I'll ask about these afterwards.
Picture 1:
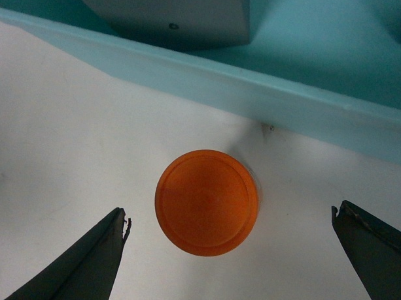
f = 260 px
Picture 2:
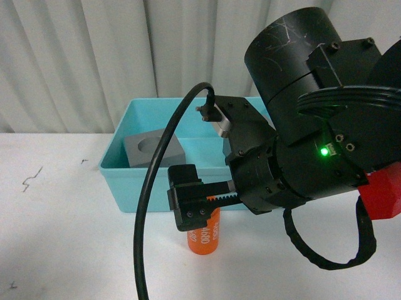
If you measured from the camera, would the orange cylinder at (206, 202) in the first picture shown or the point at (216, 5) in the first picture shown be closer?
The orange cylinder at (206, 202) in the first picture shown.
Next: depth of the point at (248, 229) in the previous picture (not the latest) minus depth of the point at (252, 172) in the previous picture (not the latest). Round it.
-8 cm.
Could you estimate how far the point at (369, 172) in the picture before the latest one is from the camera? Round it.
17 cm.
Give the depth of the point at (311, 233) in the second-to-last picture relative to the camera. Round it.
17 cm.
